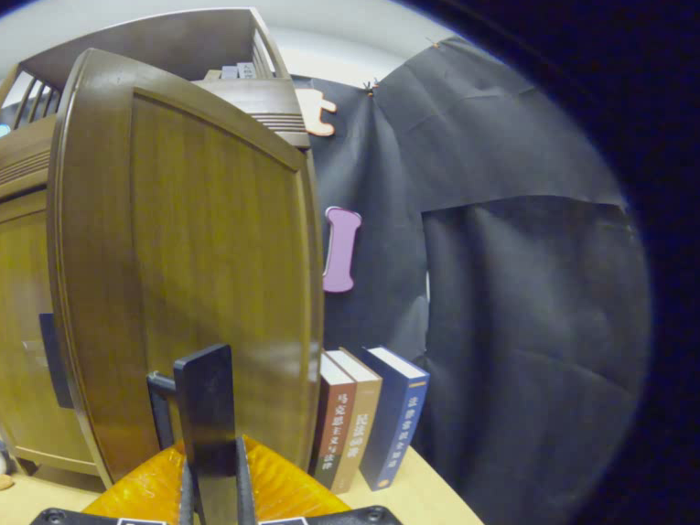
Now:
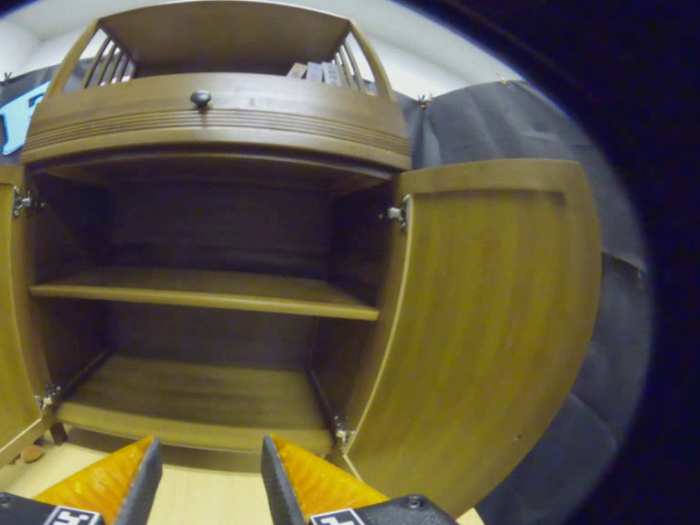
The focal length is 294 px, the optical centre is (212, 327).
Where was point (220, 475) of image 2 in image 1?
hidden
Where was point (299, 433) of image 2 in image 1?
hidden
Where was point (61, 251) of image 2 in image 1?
hidden
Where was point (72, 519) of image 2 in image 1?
on the gripper
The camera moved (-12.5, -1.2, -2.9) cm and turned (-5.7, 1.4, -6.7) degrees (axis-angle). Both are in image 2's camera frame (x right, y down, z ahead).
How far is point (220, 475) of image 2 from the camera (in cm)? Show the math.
In image 1: hidden, so can't triangulate
Depth by eye: about 51.8 cm
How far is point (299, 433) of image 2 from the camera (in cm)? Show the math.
In image 1: hidden, so can't triangulate
Depth by eye: about 50.2 cm
